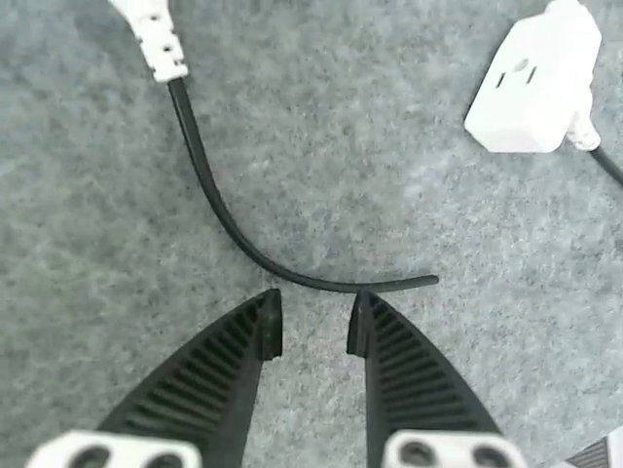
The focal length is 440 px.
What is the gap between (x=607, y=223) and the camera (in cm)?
21.2

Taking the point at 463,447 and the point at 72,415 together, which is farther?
the point at 72,415

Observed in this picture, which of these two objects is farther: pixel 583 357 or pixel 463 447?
pixel 583 357

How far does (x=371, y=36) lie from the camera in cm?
15.0

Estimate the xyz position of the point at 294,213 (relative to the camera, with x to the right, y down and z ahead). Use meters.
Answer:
(-0.009, -0.007, 0.145)

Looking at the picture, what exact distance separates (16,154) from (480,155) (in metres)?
0.15

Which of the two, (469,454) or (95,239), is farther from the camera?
(95,239)

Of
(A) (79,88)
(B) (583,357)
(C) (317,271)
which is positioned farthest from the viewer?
(B) (583,357)

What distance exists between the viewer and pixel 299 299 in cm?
14.9

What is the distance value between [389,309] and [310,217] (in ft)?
0.14

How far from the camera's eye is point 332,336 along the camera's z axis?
0.508ft

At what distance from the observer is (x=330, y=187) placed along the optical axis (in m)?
0.15

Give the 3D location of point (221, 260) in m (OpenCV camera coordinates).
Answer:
(-0.031, 0.008, 0.136)

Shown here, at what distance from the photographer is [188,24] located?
0.12 metres

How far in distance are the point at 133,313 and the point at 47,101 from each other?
0.199 feet

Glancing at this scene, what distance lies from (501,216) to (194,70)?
13.1 centimetres

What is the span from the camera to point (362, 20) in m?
0.15

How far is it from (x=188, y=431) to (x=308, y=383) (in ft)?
0.25

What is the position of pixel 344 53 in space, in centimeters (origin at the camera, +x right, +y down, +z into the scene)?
(0.8, -6.0, 14.6)

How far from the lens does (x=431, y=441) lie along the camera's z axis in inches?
2.99

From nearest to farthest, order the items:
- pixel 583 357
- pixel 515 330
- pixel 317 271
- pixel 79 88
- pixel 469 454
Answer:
pixel 469 454
pixel 79 88
pixel 317 271
pixel 515 330
pixel 583 357

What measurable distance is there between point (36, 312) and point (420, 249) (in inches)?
4.92

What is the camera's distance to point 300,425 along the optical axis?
15.3cm
